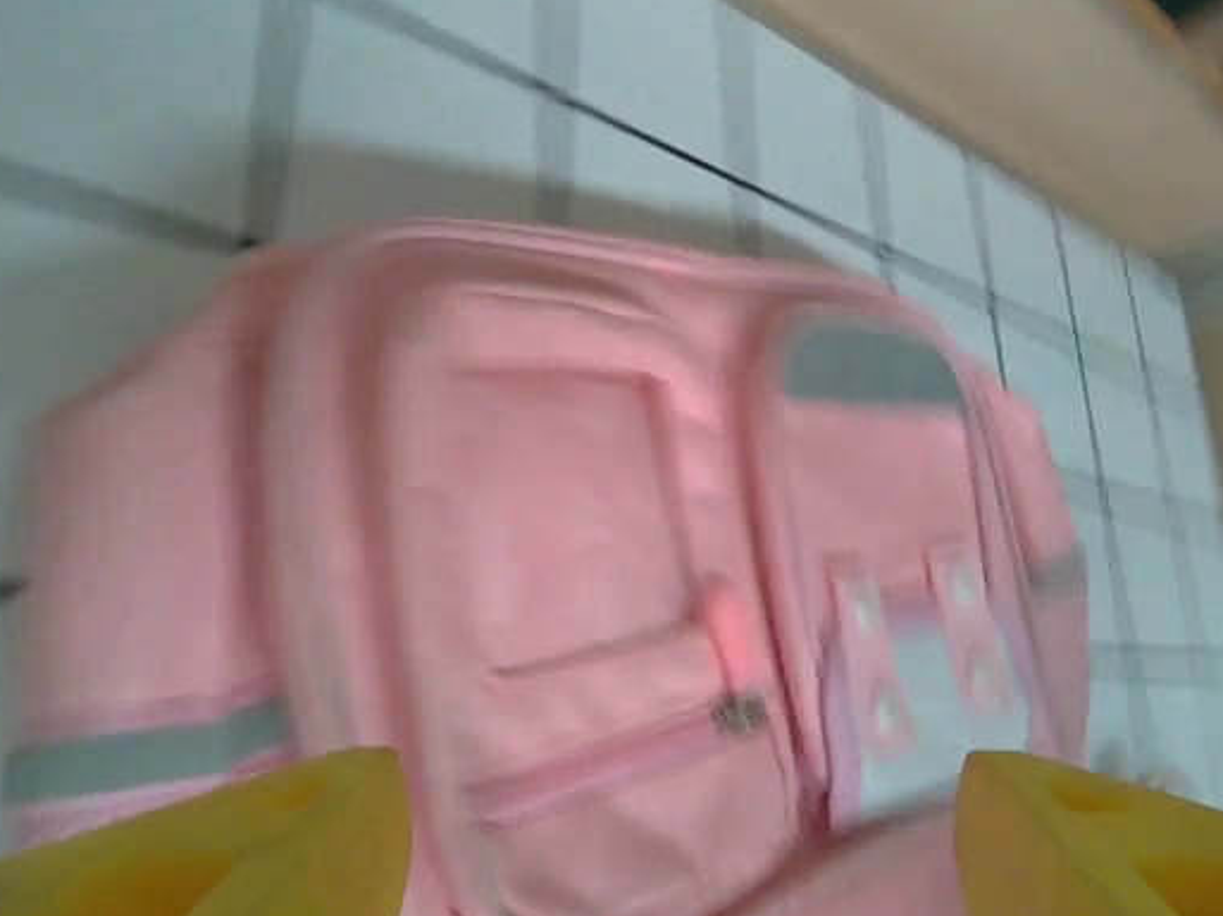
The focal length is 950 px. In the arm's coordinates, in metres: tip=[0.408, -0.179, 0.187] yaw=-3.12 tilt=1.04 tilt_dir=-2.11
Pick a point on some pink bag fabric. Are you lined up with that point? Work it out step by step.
Pink bag fabric: pixel (678, 554)
Going straight down, the gripper lands at: (169, 801)
Error right in the image ~ 0.103 m
Error up in the image ~ 0.065 m
Image right, in the arm's axes = (cos(yaw), sin(yaw)) = (cos(-3.12), sin(-3.12)) = (-1.000, -0.022)
Image up, in the arm's axes = (-sin(yaw), cos(yaw)) = (0.022, -1.000)
Move = error right * image right + error up * image up = 0.103 * (-1.000, -0.022) + 0.065 * (0.022, -1.000) = (-0.102, -0.067) m
New position = tip + move = (0.408, -0.179) + (-0.102, -0.067) = (0.306, -0.246) m
Distance to move = sqrt((-0.102)**2 + (-0.067)**2) = 0.122 m
Lined up (within 0.02 m)? 0.122 >= 0.02, so no
